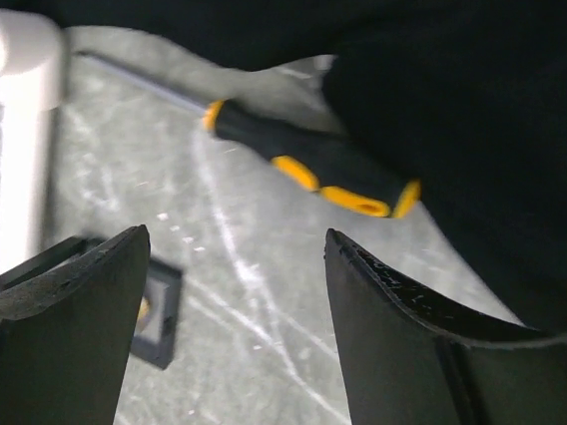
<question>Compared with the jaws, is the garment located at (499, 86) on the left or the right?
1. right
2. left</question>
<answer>1</answer>
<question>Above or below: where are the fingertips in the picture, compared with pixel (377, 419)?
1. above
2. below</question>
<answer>1</answer>
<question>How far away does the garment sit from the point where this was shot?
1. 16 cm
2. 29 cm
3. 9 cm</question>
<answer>1</answer>
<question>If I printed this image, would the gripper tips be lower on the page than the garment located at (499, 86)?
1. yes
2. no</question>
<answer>1</answer>
